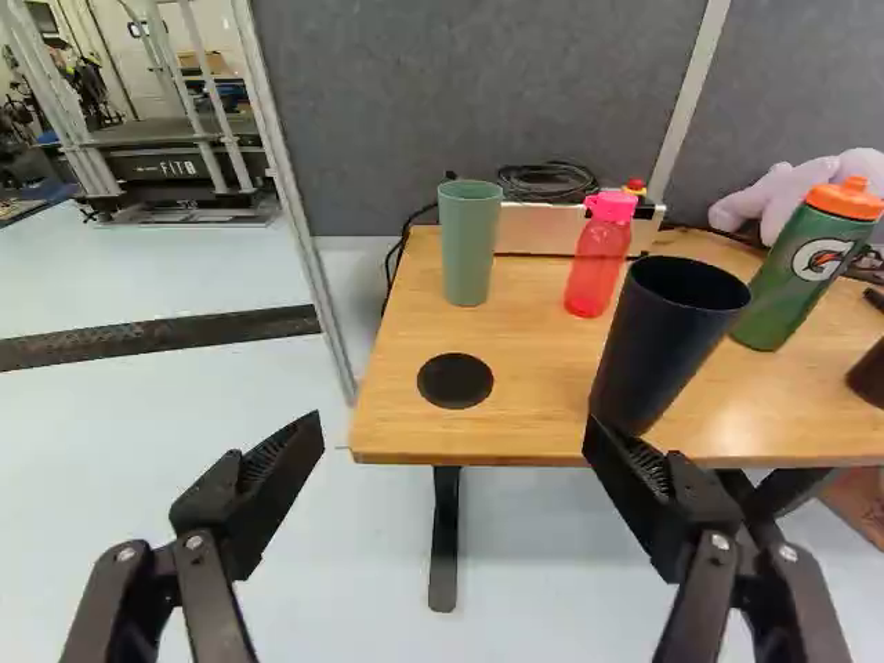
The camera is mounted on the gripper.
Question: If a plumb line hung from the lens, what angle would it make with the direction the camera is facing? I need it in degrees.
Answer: 51

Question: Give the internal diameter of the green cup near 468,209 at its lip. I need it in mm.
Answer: 85

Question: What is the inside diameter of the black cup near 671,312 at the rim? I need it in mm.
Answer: 83

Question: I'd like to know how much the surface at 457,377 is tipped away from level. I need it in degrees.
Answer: 1

